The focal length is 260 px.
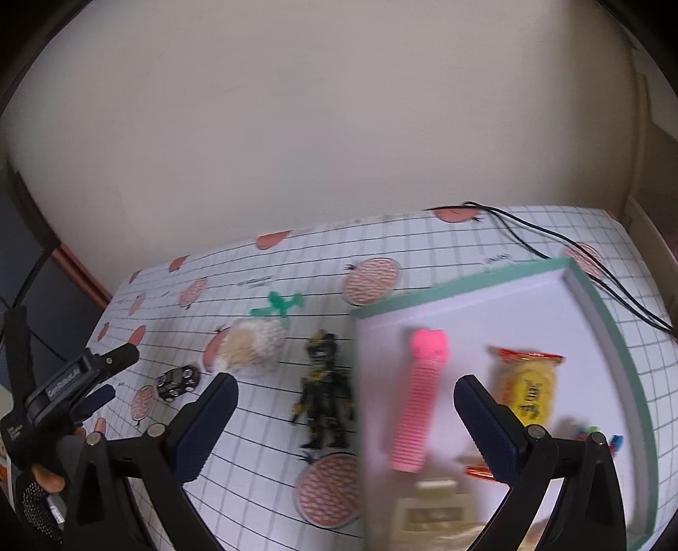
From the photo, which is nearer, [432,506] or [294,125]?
[432,506]

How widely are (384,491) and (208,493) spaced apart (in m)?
0.177

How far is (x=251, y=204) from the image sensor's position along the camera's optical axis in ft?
1.430

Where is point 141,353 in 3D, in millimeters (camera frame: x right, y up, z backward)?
(-368, -101, -365)

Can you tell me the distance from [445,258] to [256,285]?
25.2 centimetres

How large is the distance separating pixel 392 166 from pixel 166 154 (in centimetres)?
43.8

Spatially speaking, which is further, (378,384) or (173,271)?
(173,271)

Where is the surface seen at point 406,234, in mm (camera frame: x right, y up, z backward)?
(80, 80, -316)

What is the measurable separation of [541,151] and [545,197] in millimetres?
79

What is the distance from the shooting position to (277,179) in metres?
0.391

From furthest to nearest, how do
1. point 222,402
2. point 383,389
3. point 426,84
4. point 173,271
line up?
point 173,271, point 426,84, point 383,389, point 222,402

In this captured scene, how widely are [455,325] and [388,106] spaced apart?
28.5 centimetres

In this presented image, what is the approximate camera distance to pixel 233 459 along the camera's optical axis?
0.201 metres

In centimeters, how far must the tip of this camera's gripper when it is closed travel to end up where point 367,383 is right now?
9.1

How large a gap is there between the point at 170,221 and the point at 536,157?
73.8cm

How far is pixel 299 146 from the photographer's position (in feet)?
1.120

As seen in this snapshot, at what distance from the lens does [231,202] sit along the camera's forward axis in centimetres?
44.1

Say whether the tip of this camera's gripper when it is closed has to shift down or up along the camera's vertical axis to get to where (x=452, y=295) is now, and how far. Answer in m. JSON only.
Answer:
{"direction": "up", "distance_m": 0.039}

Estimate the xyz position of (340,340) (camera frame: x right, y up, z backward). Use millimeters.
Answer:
(-2, -41, -252)

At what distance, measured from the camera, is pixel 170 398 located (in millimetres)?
267

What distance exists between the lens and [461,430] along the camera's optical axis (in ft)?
0.526

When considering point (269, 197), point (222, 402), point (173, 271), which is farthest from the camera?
point (173, 271)

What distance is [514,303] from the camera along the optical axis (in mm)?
205

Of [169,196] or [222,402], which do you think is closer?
[222,402]

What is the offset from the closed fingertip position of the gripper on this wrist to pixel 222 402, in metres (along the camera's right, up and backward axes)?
(-0.047, -0.003, 0.042)

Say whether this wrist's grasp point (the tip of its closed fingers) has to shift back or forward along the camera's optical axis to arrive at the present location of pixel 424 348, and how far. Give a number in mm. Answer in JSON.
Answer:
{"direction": "forward", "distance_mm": 55}

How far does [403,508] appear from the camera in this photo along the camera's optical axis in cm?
12.1
